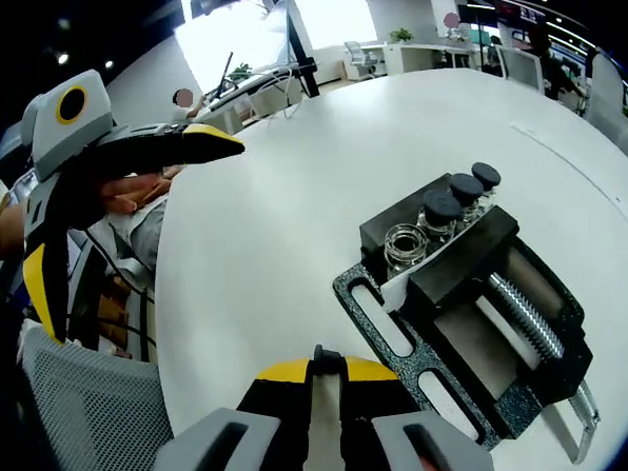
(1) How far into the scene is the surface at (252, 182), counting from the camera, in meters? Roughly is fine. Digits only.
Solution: 0.29
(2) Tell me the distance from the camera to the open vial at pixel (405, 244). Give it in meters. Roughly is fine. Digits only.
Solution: 0.10
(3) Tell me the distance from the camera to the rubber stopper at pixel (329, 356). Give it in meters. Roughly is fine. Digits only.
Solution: 0.12
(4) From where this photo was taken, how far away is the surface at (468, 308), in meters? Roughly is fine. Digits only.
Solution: 0.09
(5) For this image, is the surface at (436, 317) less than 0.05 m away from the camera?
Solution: no
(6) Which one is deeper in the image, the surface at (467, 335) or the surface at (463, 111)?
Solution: surface at (463, 111)
